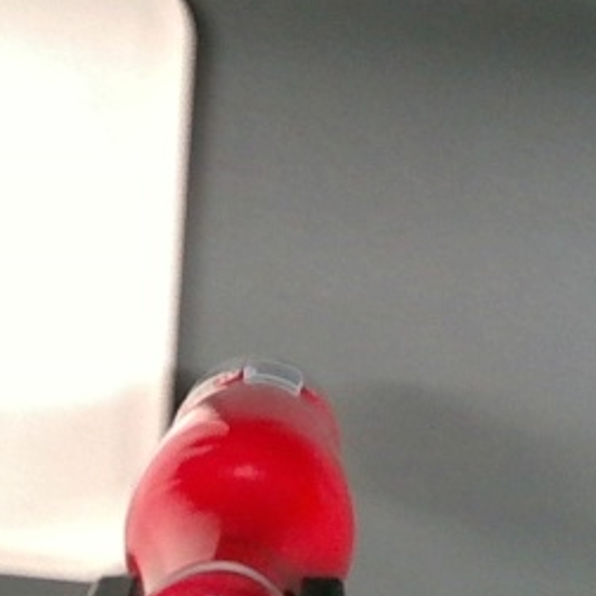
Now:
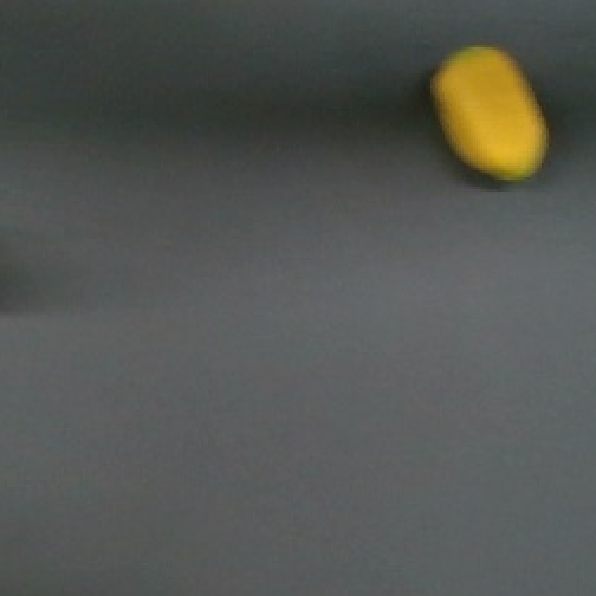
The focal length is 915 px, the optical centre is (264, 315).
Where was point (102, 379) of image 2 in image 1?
[418, 401]
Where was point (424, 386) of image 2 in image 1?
out of view
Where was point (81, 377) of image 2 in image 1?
[387, 394]
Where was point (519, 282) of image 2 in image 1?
out of view
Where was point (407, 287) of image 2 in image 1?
out of view
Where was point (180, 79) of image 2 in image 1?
out of view
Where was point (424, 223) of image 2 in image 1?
out of view
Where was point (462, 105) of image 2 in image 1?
out of view
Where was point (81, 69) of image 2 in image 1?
out of view
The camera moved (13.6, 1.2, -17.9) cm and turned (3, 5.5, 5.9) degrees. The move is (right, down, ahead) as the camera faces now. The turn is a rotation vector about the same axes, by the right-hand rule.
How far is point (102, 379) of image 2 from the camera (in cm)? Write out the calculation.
Same point in image 1: (418, 401)
Lens distortion: small
Without the rotation = (418, 401) rotated by (-3, -5.5, -5.9) degrees = (340, 437)
Shift in x = 340 - 102 = 238 px
Pixels from centre = 340 - 264 = 76 px
Depth = (focal length * move right - pixels from centre * move ahead) / shift = (915 * 13.6 - 76 * (-17.9)) / 238 = (12444 - (-1360.4)) / 238 = 13804.4 / 238 = 58.0 cm
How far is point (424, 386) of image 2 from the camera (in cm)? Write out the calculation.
Same point in image 1: out of view, so can't triangulate
Depth ~ 59.0 cm
